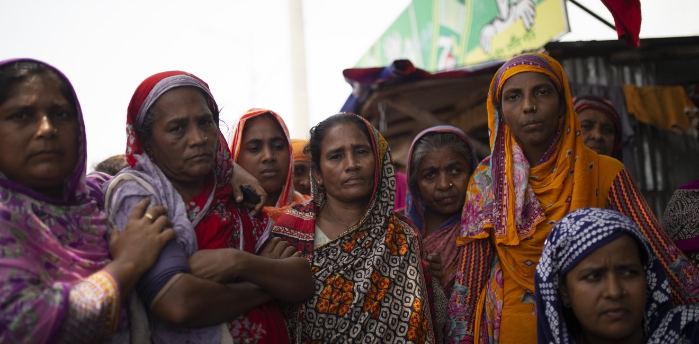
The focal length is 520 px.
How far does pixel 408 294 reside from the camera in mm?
2777

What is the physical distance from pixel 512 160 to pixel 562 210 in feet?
1.39

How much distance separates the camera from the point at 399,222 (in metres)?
3.07

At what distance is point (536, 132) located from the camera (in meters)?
2.85

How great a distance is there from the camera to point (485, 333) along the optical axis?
2895mm

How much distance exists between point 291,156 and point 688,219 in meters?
2.57

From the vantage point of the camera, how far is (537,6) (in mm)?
5840

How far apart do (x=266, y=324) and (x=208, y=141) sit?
85 centimetres

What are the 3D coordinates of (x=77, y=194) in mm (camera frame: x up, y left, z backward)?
(-89, 1072, -2055)

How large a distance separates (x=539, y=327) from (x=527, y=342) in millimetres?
362

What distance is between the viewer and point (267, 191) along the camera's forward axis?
3.71m

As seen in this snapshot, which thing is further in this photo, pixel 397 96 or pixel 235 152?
pixel 397 96

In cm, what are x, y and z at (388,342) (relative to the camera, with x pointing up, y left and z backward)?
(-87, -20, -266)

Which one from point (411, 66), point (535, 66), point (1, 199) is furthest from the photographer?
point (411, 66)

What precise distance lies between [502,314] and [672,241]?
0.91 meters

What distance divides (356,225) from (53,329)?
5.18 ft

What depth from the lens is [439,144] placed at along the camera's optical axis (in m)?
3.72

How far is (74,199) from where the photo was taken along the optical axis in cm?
206

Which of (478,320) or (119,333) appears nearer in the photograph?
(119,333)

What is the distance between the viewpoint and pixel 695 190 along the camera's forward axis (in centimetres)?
305

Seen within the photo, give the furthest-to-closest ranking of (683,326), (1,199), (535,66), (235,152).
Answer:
(235,152)
(535,66)
(683,326)
(1,199)

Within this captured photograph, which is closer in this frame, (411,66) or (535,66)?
(535,66)

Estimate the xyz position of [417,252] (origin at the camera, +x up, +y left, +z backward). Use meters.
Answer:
(-0.46, -0.38, -2.95)
